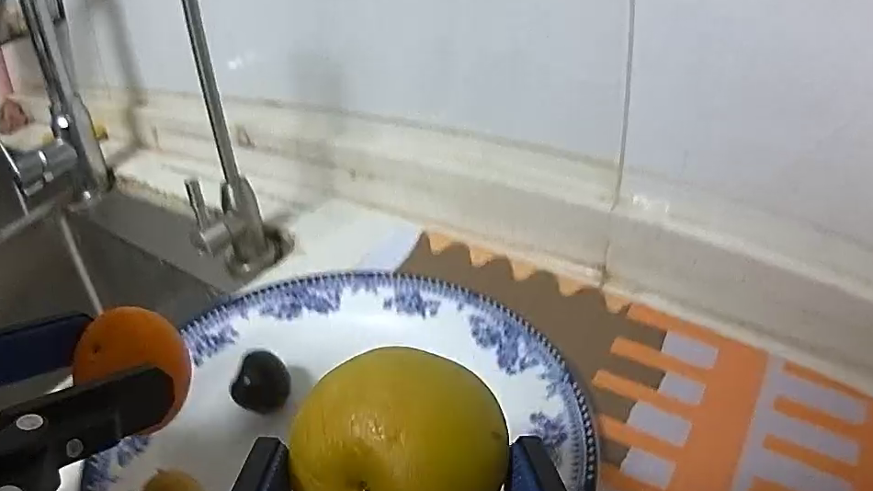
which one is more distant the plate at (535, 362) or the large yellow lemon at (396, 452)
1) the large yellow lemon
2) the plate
2)
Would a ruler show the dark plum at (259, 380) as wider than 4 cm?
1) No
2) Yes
1)
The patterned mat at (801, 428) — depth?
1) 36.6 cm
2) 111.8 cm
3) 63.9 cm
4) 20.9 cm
4)
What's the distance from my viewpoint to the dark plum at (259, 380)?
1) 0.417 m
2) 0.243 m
2)
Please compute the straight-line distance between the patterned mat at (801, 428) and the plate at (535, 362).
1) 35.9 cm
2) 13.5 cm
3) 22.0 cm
2)
